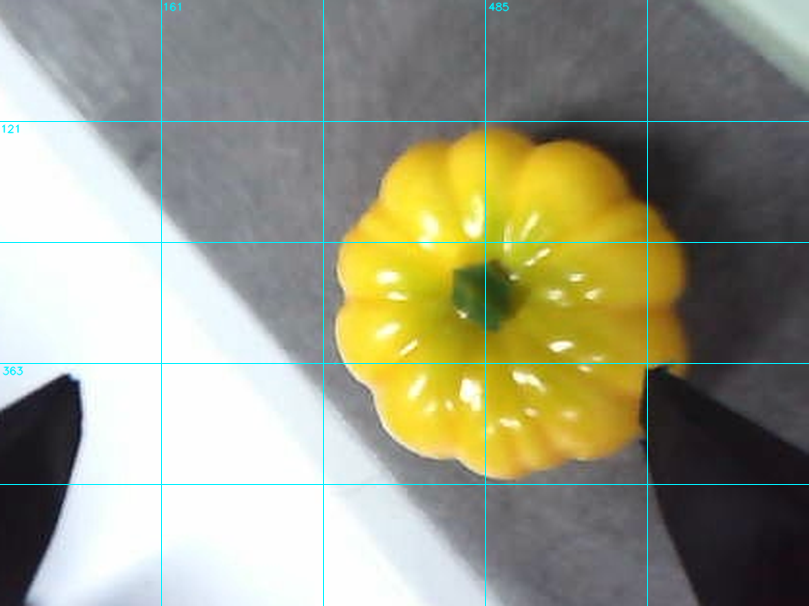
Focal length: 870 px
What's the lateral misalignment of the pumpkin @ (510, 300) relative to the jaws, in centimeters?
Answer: 3.1 cm to the right
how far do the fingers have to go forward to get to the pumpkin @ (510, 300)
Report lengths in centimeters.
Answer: 6.0 cm
